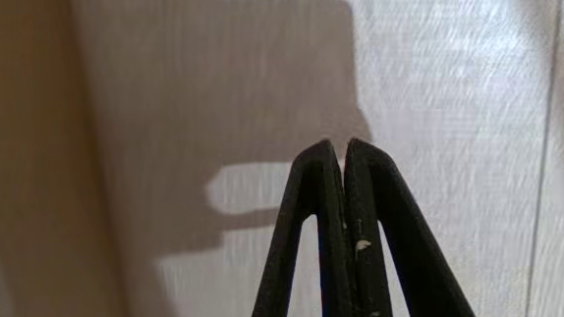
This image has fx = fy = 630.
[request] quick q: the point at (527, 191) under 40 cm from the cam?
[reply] Yes.
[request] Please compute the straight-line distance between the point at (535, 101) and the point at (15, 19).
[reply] 17.8 cm.
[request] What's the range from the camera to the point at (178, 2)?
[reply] 22.3 cm.
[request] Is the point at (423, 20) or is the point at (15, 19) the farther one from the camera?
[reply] The point at (423, 20).
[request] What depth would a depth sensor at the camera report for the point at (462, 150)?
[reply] 23.9 cm.
